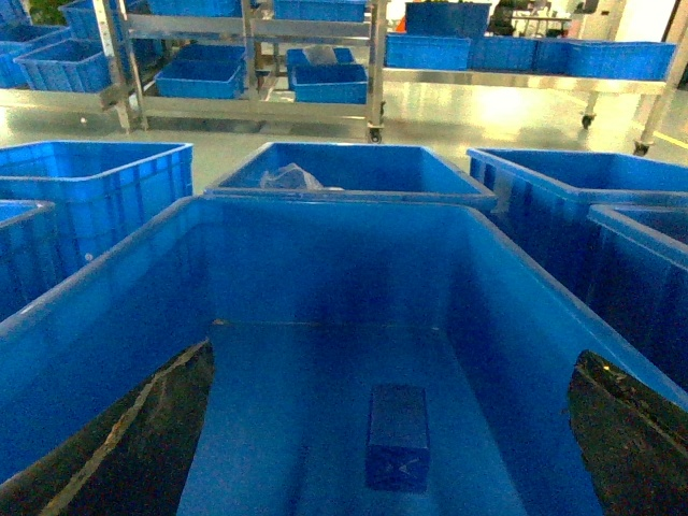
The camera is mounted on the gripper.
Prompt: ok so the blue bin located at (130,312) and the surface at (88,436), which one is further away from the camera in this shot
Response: the blue bin located at (130,312)

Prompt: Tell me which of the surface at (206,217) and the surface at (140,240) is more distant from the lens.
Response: the surface at (206,217)

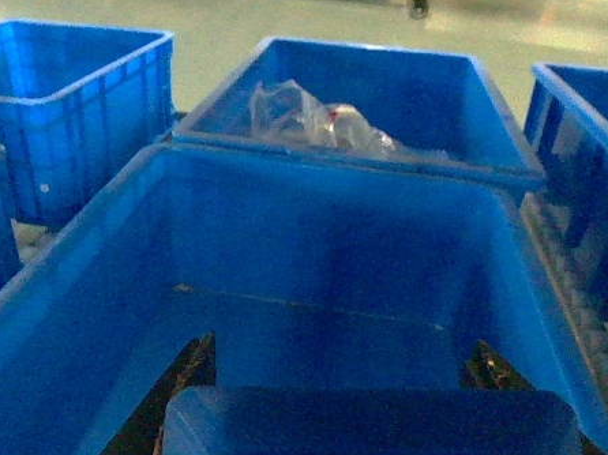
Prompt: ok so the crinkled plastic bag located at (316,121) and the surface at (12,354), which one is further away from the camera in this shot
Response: the crinkled plastic bag located at (316,121)

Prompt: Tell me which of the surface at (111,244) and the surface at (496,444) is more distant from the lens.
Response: the surface at (111,244)

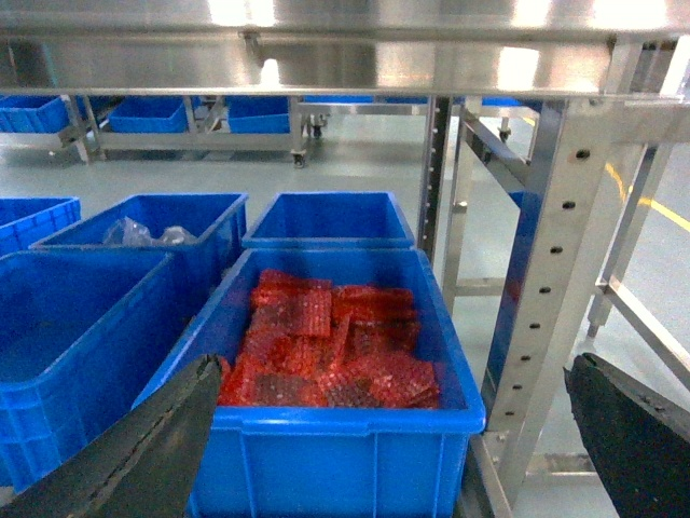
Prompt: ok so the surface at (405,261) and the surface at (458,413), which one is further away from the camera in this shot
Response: the surface at (405,261)

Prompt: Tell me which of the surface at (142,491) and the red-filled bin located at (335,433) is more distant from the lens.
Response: the red-filled bin located at (335,433)

